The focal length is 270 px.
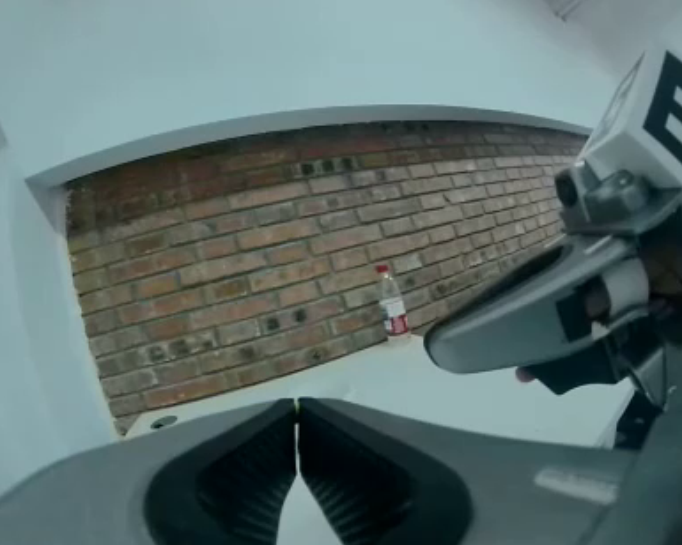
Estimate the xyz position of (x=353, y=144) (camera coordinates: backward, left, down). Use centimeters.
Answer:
(-81.9, -5.0, -41.0)

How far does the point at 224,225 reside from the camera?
0.658 m

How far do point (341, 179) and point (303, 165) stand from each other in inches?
4.73

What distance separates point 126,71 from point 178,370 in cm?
80.2

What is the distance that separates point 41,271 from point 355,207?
85.8 cm

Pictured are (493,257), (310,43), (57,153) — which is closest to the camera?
(57,153)

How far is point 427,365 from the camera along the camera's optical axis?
0.567 meters

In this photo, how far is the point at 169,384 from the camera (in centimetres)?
56.9

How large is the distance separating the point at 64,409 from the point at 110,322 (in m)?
0.249

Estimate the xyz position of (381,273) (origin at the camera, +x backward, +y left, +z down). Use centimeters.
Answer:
(-72.7, -11.0, 0.2)

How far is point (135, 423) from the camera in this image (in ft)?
1.547

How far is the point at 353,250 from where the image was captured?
78.5 centimetres

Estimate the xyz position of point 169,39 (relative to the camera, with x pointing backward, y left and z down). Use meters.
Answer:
(-0.482, 0.423, -0.638)

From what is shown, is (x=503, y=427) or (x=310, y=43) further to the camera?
(x=310, y=43)

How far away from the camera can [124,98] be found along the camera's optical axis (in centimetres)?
44.3

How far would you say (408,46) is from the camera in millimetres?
764

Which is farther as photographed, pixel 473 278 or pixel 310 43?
pixel 473 278

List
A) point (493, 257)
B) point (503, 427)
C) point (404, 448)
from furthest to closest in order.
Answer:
point (493, 257) > point (503, 427) > point (404, 448)

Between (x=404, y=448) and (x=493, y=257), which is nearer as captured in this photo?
(x=404, y=448)

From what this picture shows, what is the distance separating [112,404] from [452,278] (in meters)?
1.107

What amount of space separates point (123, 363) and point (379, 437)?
75.0 centimetres

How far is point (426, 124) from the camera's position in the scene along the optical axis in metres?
0.940

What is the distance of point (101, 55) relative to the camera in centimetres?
40.9
